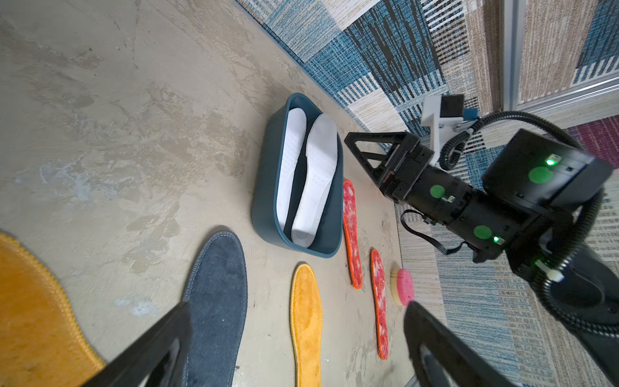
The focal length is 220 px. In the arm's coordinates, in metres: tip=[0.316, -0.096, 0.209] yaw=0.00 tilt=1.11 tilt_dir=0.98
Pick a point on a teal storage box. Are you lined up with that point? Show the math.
Teal storage box: at (268, 174)
Spot straight below the gripper: (154, 292)
Error right in the picture ~ 0.102 m
Error up in the picture ~ 0.141 m
Picture right, in the arm's axes = (cos(yaw), sin(yaw)) = (cos(0.00), sin(0.00)) = (1.000, 0.000)
Picture up, in the arm's axes = (-sin(yaw), cos(yaw)) = (0.000, 1.000)
Move = error right * picture right + error up * picture up = 0.102 * (1.000, 0.000) + 0.141 * (0.000, 1.000) = (0.102, 0.141) m
New position = tip + move = (0.316, -0.096) + (0.102, 0.141) = (0.418, 0.045) m
Distance to move = sqrt(0.102**2 + 0.141**2) = 0.174 m
Lined up (within 0.02 m)? 0.174 >= 0.02, so no
